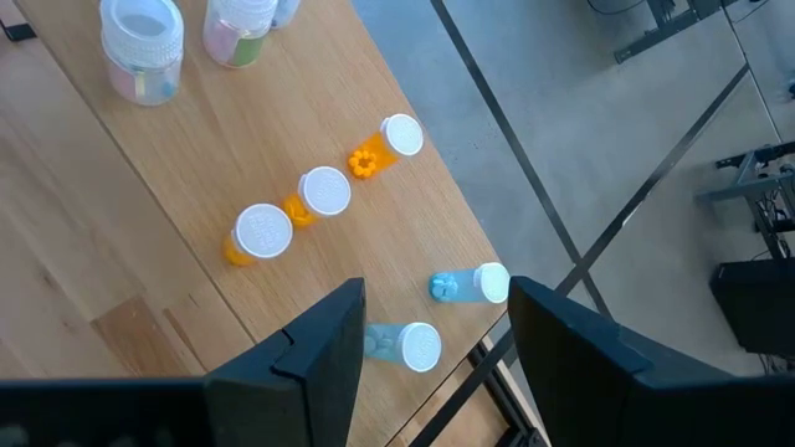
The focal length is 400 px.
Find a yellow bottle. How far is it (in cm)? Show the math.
Pixel: (393, 144)
Edge pixels: (376, 131), (392, 163)
Apparent span = √((392 − 376)² + (163 − 131)²) = 36 px
True span ≈ 2.2 cm
Distance from the camera = focal length × true span ÷ apparent span = 400 × 2.2 ÷ 36 = 24.4 cm
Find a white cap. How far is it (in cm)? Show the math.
Pixel: (263, 227)
Edge pixels: (236, 222), (289, 239)
Apparent span = √((289 − 236)² + (239 − 222)²) = 56 px
True span ≈ 2.5 cm
Distance from the camera = focal length × true span ÷ apparent span = 400 × 2.5 ÷ 56 = 17.9 cm
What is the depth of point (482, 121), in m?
1.809
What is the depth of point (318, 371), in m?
0.064
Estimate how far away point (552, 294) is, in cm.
9.2
